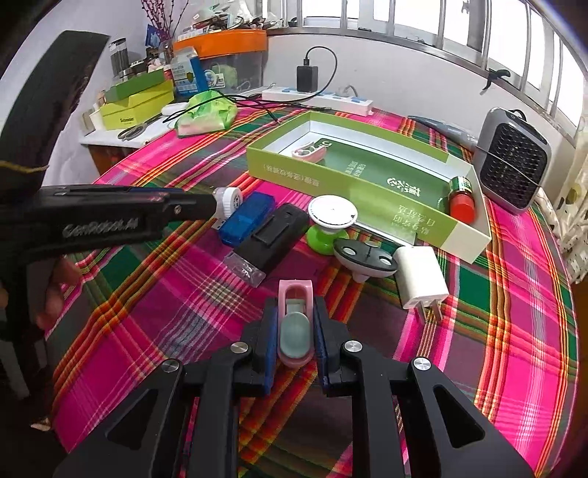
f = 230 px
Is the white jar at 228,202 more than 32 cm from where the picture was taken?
No.
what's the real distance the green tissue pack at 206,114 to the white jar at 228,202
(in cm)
About 23.2 cm.
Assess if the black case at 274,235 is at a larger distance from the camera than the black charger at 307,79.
No.
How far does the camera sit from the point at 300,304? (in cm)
Looks like 11.1 cm.
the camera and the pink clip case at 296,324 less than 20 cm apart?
Yes.
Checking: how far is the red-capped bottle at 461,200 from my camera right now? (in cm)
The red-capped bottle at 461,200 sits about 16.8 cm away.
